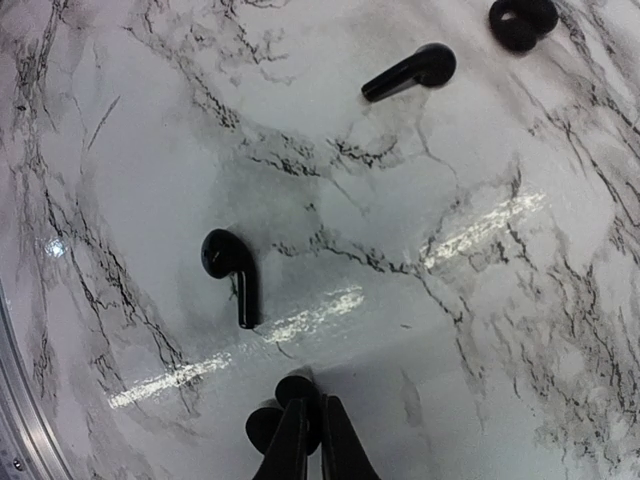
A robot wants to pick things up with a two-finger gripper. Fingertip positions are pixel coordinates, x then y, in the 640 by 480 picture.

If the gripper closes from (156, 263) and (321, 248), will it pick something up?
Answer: Yes

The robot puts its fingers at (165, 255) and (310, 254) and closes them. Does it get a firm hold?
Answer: Yes

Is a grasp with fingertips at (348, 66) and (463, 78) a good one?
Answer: No

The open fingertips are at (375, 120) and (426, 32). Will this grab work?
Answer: No

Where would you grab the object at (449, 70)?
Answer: [[385, 28], [427, 120]]

